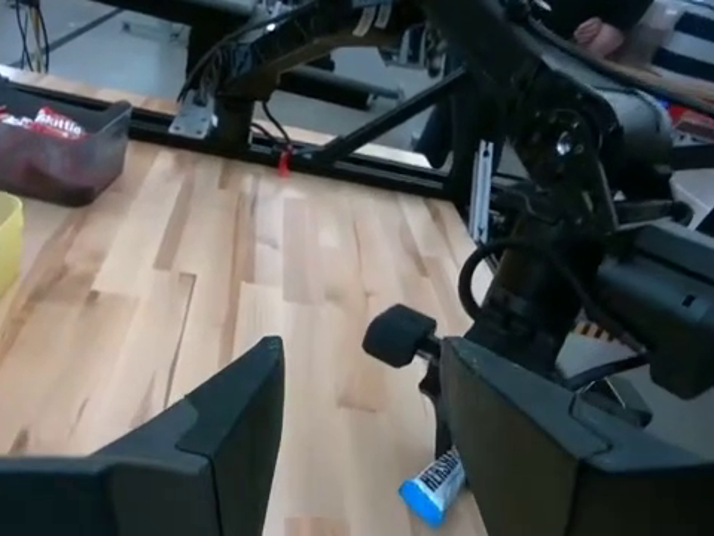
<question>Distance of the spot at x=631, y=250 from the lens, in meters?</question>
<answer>Around 0.269 m.</answer>
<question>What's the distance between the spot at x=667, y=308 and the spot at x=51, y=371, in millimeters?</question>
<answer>Just about 389 mm.</answer>
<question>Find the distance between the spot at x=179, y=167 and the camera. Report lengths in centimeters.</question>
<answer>It's roughly 62.8 cm from the lens.</answer>
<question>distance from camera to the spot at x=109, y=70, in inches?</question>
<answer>It's 118.7 in away.</answer>
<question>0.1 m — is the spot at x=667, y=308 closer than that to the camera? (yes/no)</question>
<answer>No</answer>
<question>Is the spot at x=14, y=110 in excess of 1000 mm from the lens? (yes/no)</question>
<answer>No</answer>
